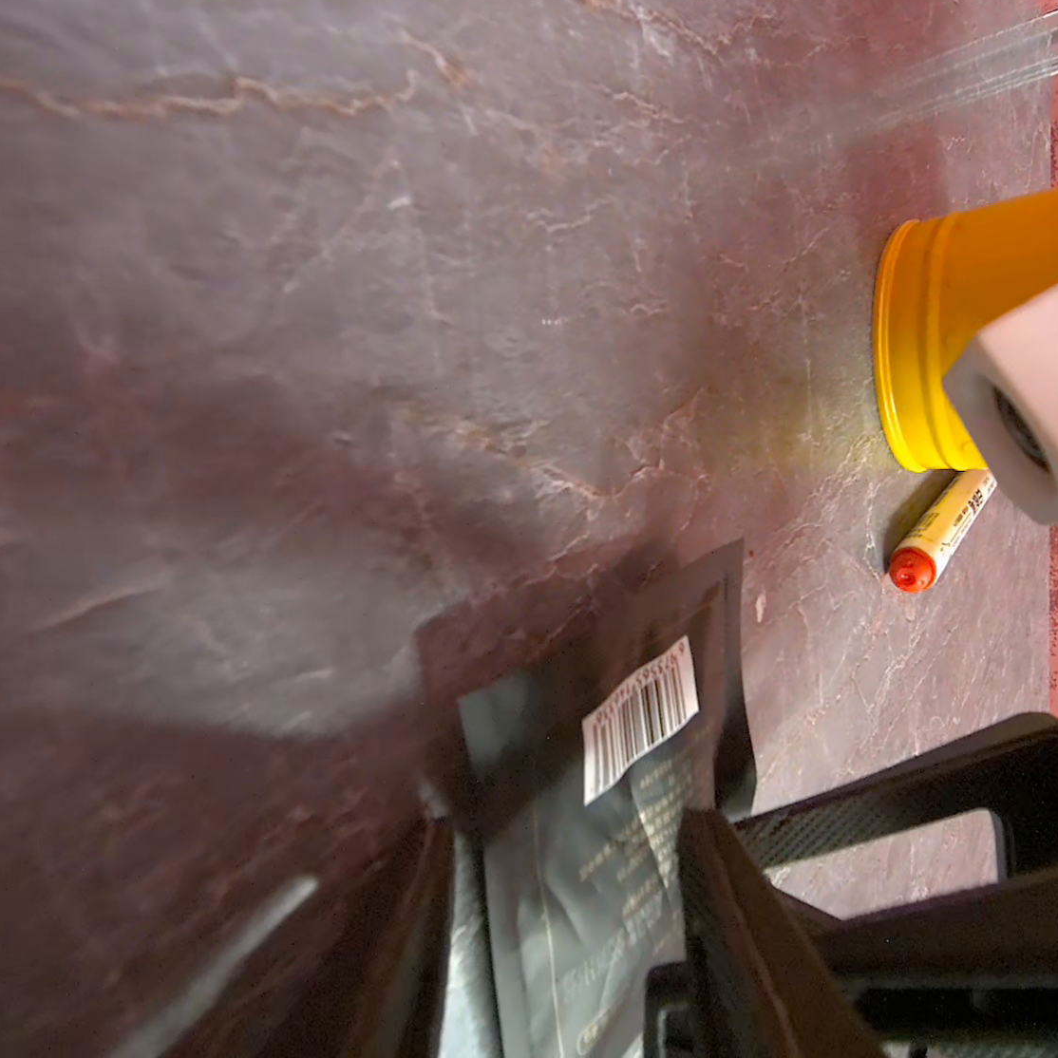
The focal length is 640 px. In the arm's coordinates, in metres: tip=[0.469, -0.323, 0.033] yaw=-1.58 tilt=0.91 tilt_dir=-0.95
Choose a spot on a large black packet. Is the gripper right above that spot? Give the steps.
Large black packet: at (585, 909)
Spot straight below the gripper: (498, 810)
Error right in the picture ≈ 0.022 m
Error up in the picture ≈ -0.025 m
Picture right, in the arm's axes = (cos(yaw), sin(yaw)) = (cos(-1.58), sin(-1.58)) = (-0.009, -1.000)
Picture up, in the arm's axes = (-sin(yaw), cos(yaw)) = (1.000, -0.009)
Move = error right * picture right + error up * picture up = 0.022 * (-0.009, -1.000) + (-0.025) * (1.000, -0.009) = (-0.025, -0.022) m
Goal = tip + move = (0.469, -0.323) + (-0.025, -0.022) = (0.444, -0.345) m
Distance to move = sqrt((-0.025)^2 + (-0.022)^2) = 0.033 m
Lined up (within 0.02 m)? 0.033 >= 0.02, so no
